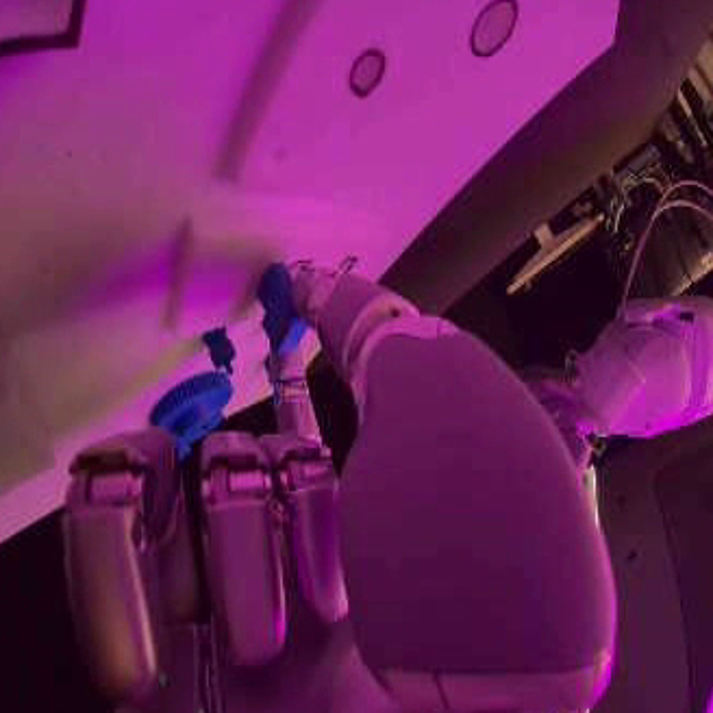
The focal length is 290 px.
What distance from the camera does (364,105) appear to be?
85mm

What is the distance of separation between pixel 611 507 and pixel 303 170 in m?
2.69

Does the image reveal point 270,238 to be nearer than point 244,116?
No

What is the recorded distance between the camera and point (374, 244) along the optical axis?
7.12 inches

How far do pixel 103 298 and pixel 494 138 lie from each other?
7.85 inches

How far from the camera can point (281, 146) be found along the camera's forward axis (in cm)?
8.0

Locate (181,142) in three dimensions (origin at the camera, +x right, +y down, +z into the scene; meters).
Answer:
(-0.045, -0.046, 0.062)

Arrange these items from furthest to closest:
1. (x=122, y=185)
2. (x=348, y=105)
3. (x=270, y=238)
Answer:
(x=270, y=238)
(x=348, y=105)
(x=122, y=185)

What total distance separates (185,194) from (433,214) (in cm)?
16.4

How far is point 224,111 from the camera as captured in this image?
64 mm

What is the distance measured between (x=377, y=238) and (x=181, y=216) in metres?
0.12

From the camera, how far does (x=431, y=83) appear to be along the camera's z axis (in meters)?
0.09

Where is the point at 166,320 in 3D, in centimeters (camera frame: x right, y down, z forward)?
(-8.2, -1.4, 11.3)

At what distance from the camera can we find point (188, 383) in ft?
0.54

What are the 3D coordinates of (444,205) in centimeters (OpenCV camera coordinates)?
(6.0, -8.5, 19.2)

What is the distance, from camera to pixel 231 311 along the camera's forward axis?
13.9 centimetres

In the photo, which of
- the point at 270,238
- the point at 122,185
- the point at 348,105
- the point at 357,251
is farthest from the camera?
the point at 357,251

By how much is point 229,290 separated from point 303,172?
0.05m

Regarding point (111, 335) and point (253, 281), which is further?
point (253, 281)

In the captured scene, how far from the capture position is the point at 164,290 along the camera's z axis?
0.10m

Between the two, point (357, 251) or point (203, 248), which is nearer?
point (203, 248)

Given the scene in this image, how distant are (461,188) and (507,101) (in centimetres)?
6.5

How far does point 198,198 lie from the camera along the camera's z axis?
80mm
